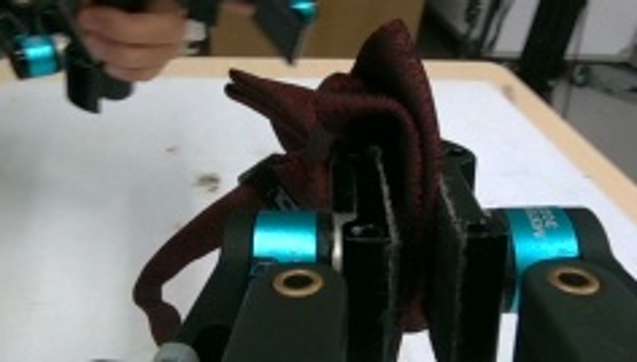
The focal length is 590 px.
[request] Depth to pixel (368, 285), please.
[reply] 0.083 meters.
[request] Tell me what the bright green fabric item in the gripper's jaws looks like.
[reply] The fabric item in the jaws is dark red, not bright green, and it looks folded with a strap-like band hanging off it.
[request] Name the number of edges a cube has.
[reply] Twelve
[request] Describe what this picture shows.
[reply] A black gripper with shiny blue parts holds a folded piece of dark red fabric over a white table with a light wooden edge, while a hand and similar black and blue equipment appear at the upper left.
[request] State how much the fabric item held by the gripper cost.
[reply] I can't tell from the photo what it cost.
[request] What's the z-distance of the point near (419, 152) from the camera?
[reply] 0.099 meters.
[request] is pixel (578, 25) closer than 0.99 meters to the camera
True or false?
[reply] False.
